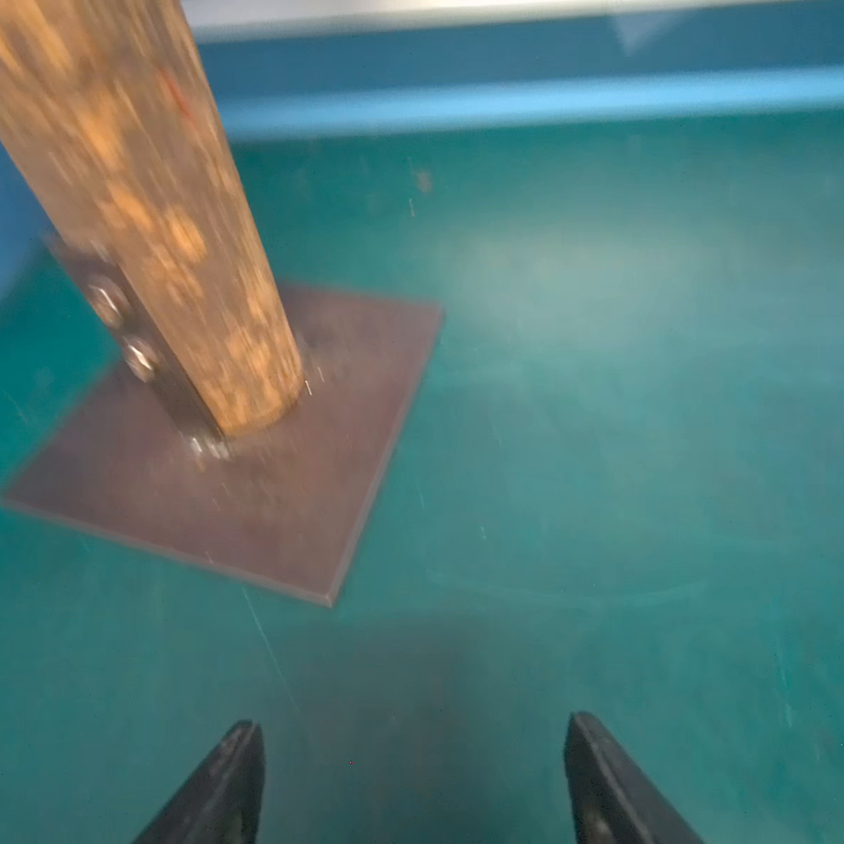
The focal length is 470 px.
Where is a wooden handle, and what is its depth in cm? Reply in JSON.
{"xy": [80, 74], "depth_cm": 10.1}
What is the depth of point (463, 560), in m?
0.153
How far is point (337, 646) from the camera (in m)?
0.141
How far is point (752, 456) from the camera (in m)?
0.163
